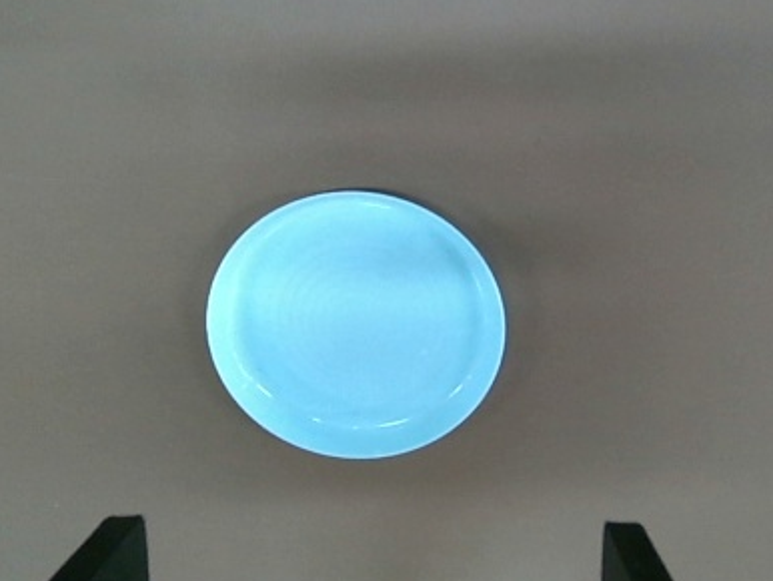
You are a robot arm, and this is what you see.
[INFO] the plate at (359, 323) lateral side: left
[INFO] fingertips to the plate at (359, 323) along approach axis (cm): 33.8
